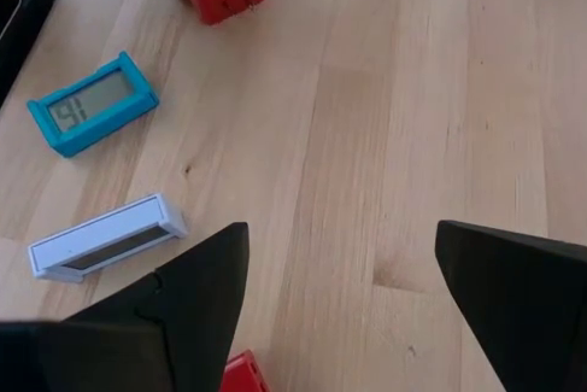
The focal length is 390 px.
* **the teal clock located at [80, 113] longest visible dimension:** 62 mm
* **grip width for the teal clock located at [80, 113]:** 35 mm
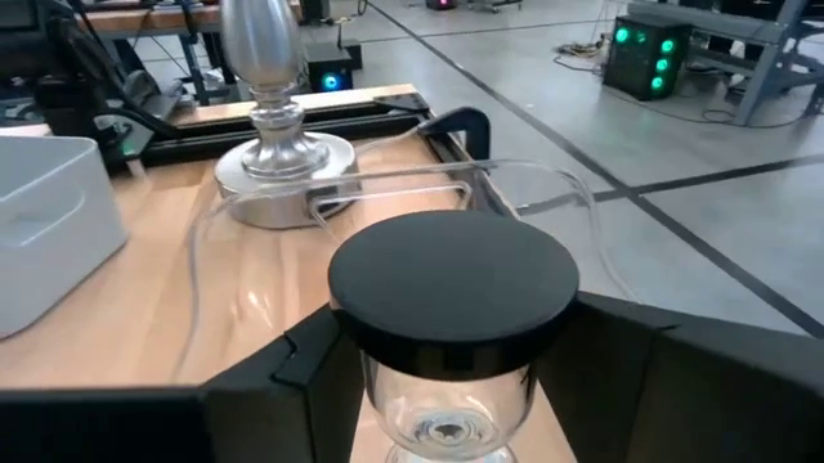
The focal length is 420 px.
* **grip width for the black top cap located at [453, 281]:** 44 mm
